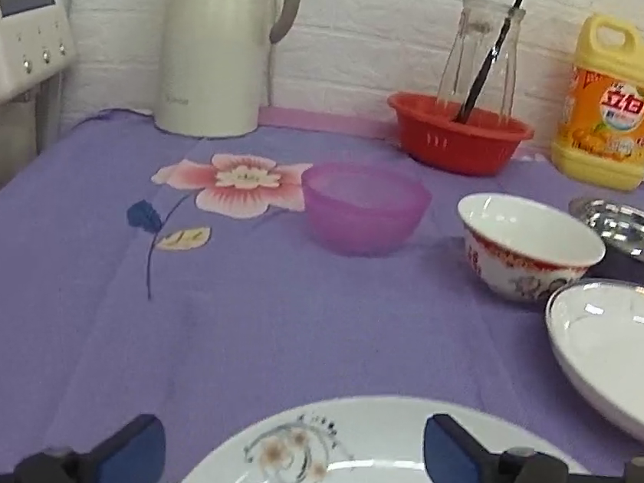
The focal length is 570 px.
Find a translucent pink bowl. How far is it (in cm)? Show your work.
Pixel: (363, 210)
Edges: (306, 208), (426, 208)
Size in pixels = 426 - 306 = 120 px
Real size ≈ 8.7 cm
Distance from the camera = focal length * real size / size in pixels = 570 * 8.7 / 120 = 41.3 cm
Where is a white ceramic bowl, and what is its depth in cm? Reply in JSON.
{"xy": [529, 262], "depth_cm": 35.1}
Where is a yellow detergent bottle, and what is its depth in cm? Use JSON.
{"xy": [618, 89], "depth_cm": 65.7}
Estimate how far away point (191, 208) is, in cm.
45.1
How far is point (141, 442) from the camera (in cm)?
12.2
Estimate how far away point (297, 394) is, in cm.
28.1
